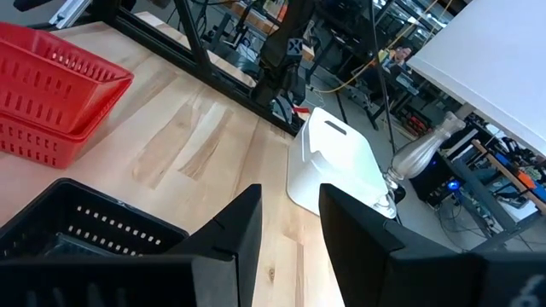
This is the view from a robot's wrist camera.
<question>If the camera had to face the black basket at pixel <74, 221> squarely, which way would it rotate, right or left?
A) right
B) left</question>
<answer>B</answer>
<question>Which way should the black basket at pixel <74, 221> slide to get closer to the centre of the photo, right or left?
A) left
B) right</question>
<answer>B</answer>
